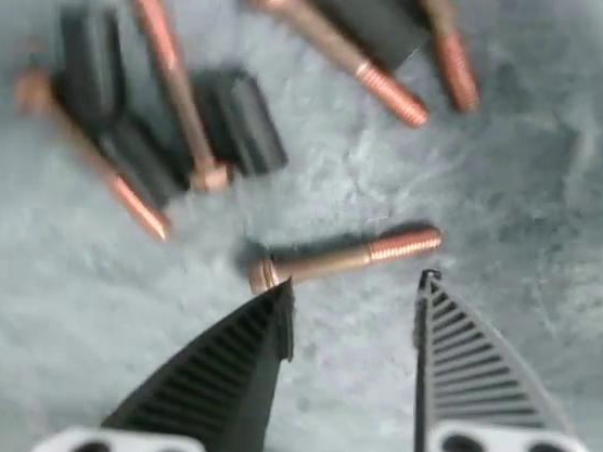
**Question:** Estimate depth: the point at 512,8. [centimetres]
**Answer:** 16.3 centimetres

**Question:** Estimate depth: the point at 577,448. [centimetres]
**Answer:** 7.1 centimetres

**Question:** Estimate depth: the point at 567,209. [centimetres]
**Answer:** 18.2 centimetres

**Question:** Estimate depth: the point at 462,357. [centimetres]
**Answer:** 9.5 centimetres

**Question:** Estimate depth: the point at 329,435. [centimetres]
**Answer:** 22.1 centimetres

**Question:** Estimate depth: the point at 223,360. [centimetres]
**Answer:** 10.2 centimetres

